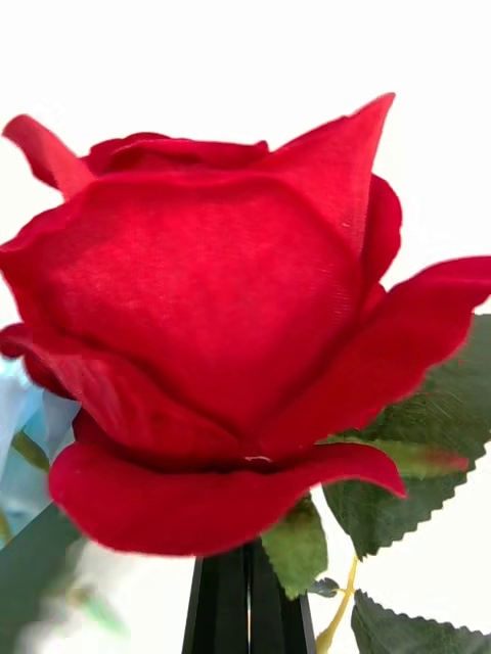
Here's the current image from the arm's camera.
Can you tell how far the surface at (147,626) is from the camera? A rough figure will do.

0.18 m

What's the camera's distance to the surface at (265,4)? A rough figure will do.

0.12 m

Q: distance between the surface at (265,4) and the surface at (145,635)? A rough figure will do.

0.25 m

